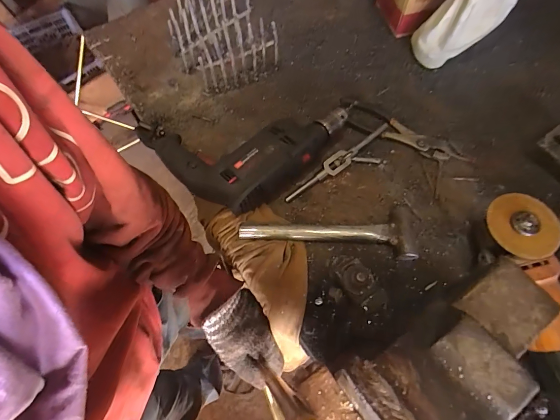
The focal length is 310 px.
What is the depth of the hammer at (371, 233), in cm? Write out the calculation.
Opposite edges: (239, 226), (417, 250)
True span parallel to the image plane ~ 26.1 cm
Span in pixels = sqrt((417 - 239)**2 + (250 - 226)**2) = 180 px
Distance = focal length * true span / span in pixels = 310 * 26.1 / 180 = 45.0 cm
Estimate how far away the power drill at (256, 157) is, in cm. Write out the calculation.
Opposite edges: (137, 135), (348, 117)
True span parallel to the image plane ~ 33.9 cm
Span in pixels = sqrt((348 - 137)**2 + (135 - 117)**2) = 212 px
Distance = focal length * true span / span in pixels = 310 * 33.9 / 212 = 49.6 cm
